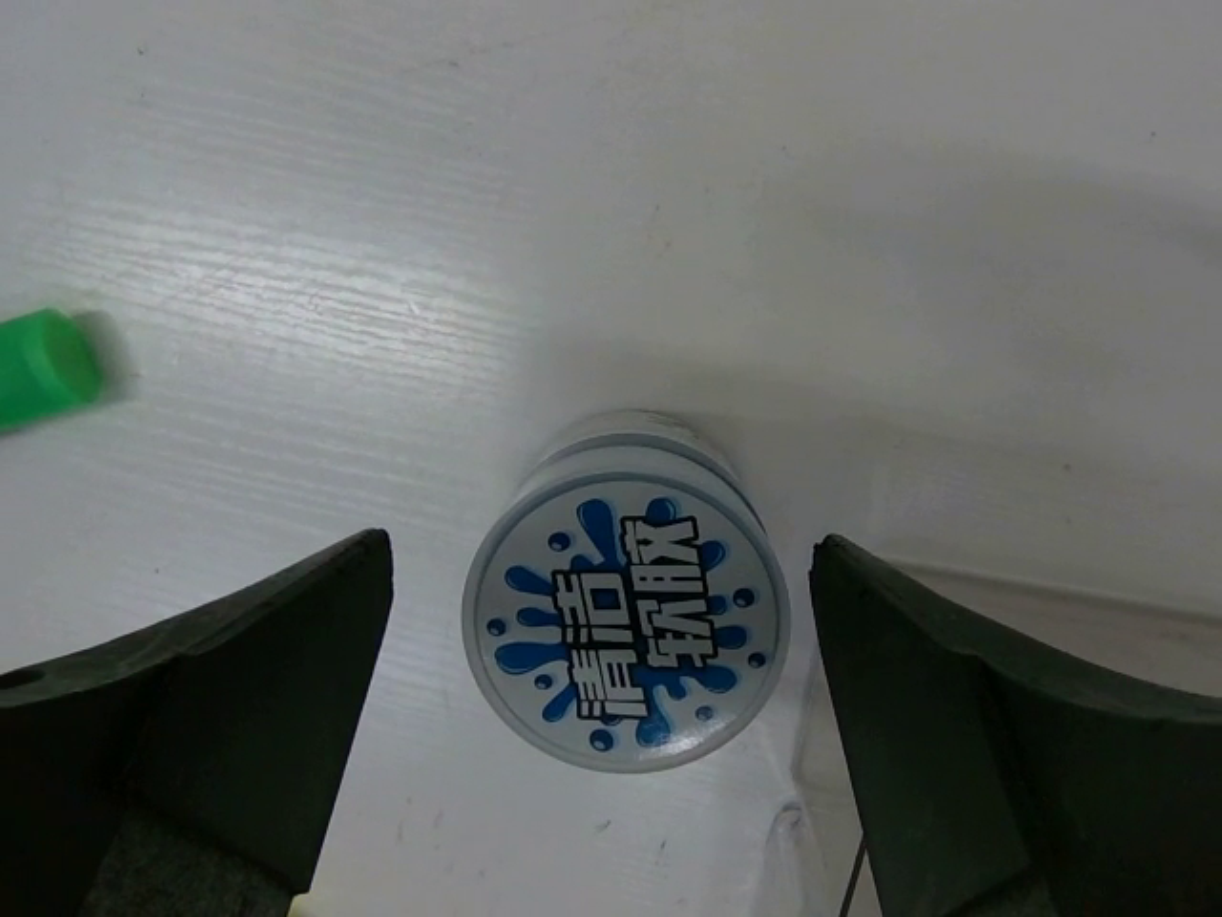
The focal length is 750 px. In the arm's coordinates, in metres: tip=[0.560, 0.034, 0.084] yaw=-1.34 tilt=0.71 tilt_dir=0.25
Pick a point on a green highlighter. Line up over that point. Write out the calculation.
Green highlighter: at (48, 362)
Where the gripper would land: (598, 549)
Error right in the image ≈ -0.144 m
Error up in the image ≈ 0.035 m
Image right, in the arm's axes = (cos(yaw), sin(yaw)) = (cos(-1.34), sin(-1.34)) = (0.229, -0.973)
Image up, in the arm's axes = (-sin(yaw), cos(yaw)) = (0.973, 0.229)
Move = error right × image right + error up × image up = -0.144 × (0.229, -0.973) + 0.035 × (0.973, 0.229) = (0.001, 0.148) m
Goal = tip + move = (0.560, 0.034) + (0.001, 0.148) = (0.561, 0.182) m
Distance to move = √(0.001² + 0.148²) = 0.148 m
Lined up before moving (within 0.02 m)? 0.148 ≥ 0.02, so no
